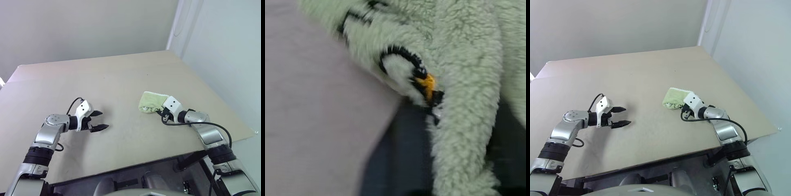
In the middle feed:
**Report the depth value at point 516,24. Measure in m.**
~0.09 meters

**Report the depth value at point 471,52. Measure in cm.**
~6 centimeters

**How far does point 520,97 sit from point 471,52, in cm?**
~3 centimeters

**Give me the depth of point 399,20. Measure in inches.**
~3 inches

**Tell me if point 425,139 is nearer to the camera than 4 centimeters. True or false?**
false

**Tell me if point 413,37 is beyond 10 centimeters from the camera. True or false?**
false

